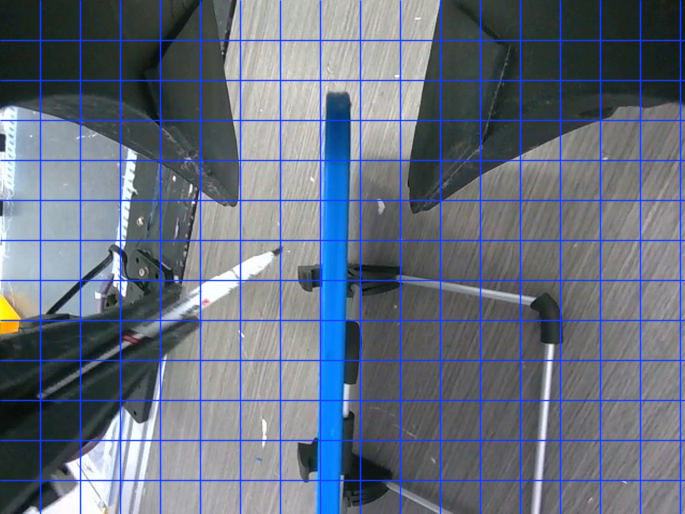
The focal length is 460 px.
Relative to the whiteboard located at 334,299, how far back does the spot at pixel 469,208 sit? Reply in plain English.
16.8 cm farther.
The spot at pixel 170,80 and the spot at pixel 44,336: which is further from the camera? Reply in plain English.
The more distant is the spot at pixel 44,336.
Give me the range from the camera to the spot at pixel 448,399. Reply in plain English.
That's 29.6 cm.
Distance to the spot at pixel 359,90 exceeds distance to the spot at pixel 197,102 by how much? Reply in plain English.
About 21.7 cm.
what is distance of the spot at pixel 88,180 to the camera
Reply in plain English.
The depth is 55.9 cm.
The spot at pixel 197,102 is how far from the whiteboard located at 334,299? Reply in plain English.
Looks like 5.3 cm.
